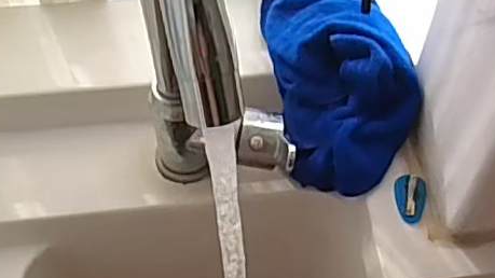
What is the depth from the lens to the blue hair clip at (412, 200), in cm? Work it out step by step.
Edge pixels: (410, 174), (410, 225)
True size parallel to the image plane ≈ 3.7 cm
Size in the image = 225 − 174 = 51 px
Focal length ≈ 660 px
Depth = focal length × true size / size in the image = 660 × 3.7 / 51 = 47.9 cm
